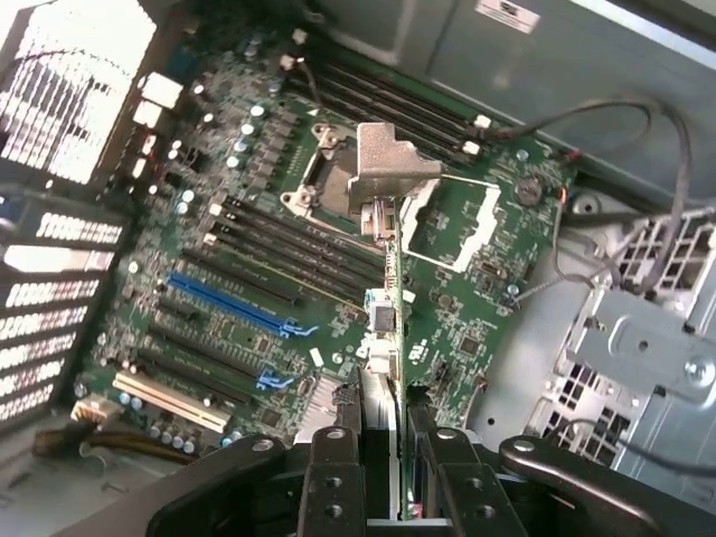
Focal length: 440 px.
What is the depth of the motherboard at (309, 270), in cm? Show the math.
True size ~ 28.6 cm
Edge pixels: (143, 197), (495, 353)
Apparent size = sqrt((495 - 143)**2 + (353 - 197)**2) = 385 px
Depth = focal length * true size / apparent size = 440 * 28.6 / 385 = 32.7 cm
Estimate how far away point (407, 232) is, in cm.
31.5
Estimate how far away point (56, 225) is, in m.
0.241
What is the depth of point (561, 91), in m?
0.261
